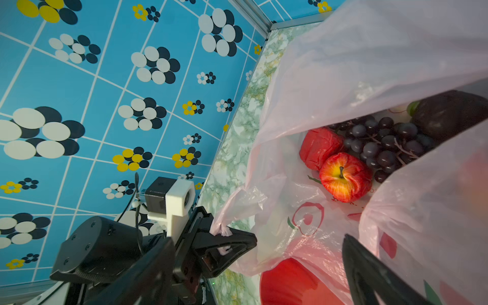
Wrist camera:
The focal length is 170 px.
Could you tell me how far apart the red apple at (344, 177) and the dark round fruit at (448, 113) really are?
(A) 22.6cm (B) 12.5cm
(B)
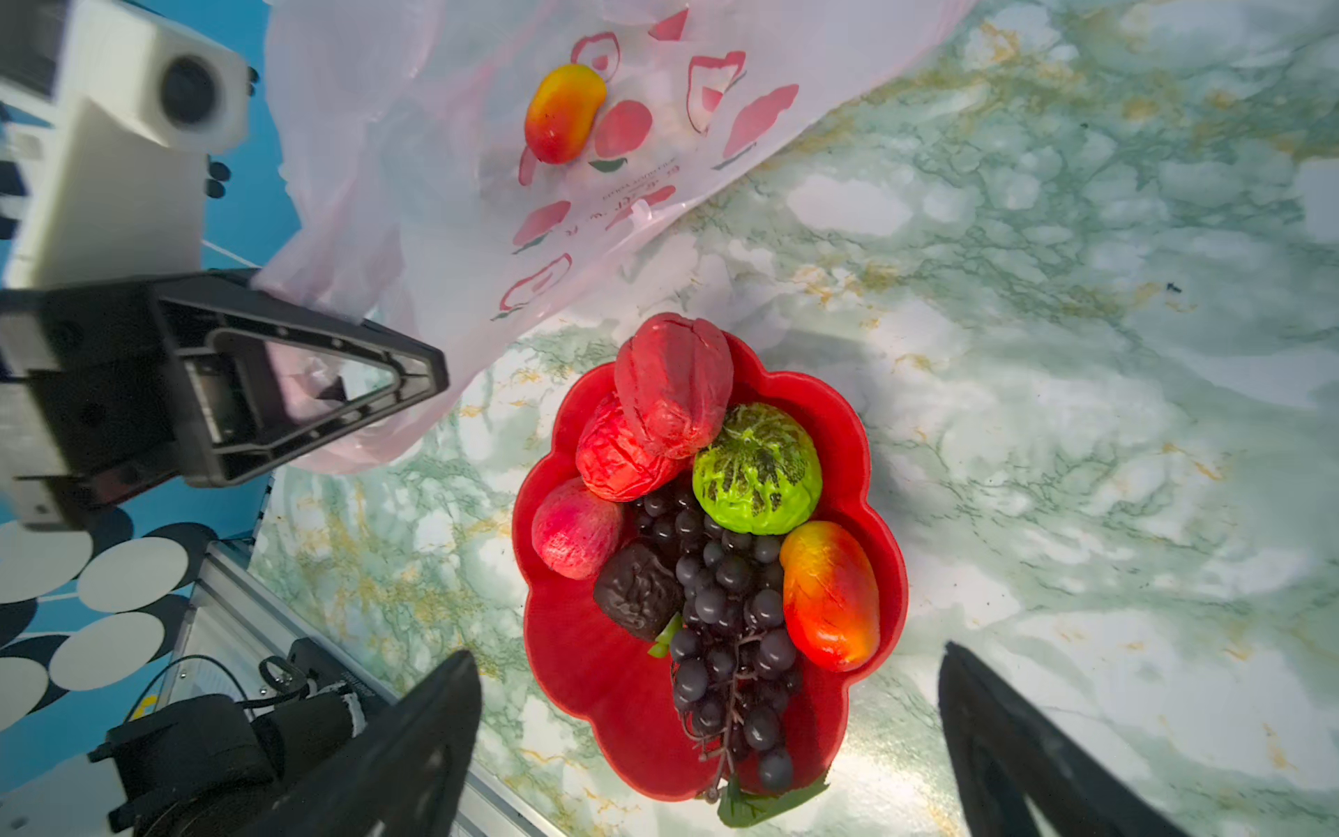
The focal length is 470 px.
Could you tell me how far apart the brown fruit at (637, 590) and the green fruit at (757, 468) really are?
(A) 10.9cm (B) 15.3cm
(A)
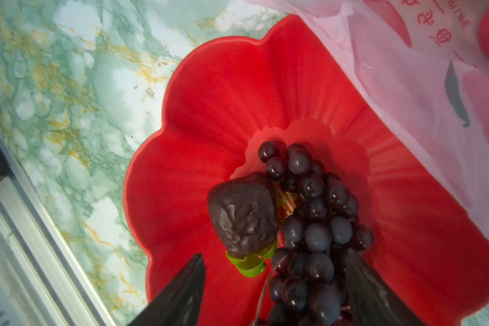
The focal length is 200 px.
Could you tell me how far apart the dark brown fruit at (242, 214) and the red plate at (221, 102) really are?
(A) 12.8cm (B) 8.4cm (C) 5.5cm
(B)
